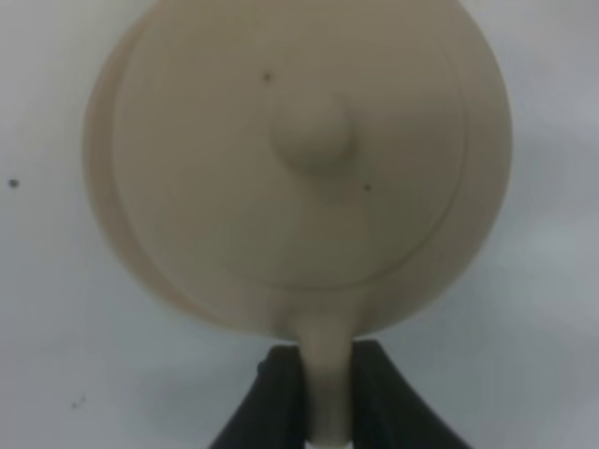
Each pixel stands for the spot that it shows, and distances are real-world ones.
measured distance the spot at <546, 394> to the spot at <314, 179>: 13.2 cm
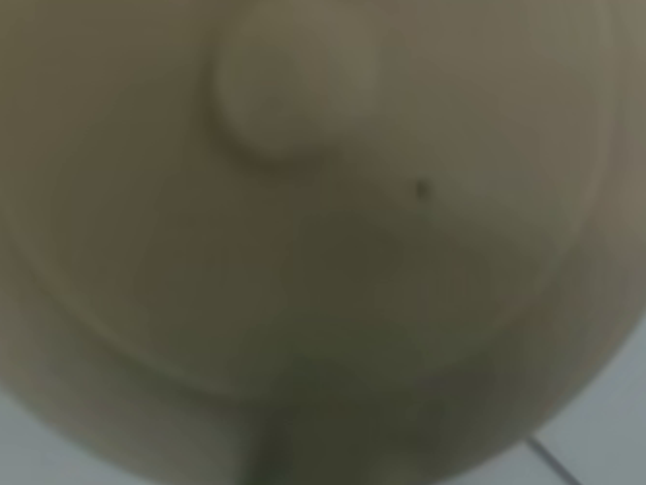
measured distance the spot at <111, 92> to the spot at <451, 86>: 4.0 cm
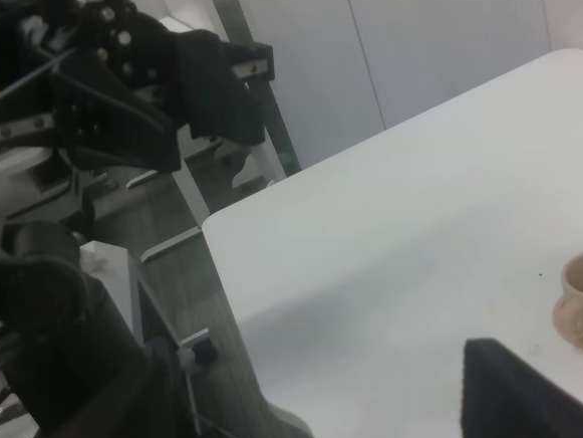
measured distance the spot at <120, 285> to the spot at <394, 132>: 88.7 cm
